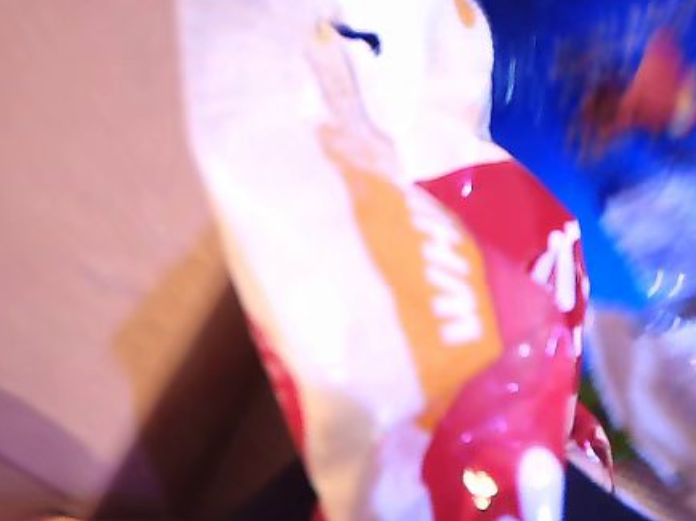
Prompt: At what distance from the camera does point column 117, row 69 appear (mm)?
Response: 196 millimeters

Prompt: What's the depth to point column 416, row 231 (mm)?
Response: 80 millimeters

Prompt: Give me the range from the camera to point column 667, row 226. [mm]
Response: 179 millimeters

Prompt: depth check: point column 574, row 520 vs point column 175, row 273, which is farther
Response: point column 175, row 273

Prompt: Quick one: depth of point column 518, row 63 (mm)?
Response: 171 millimeters

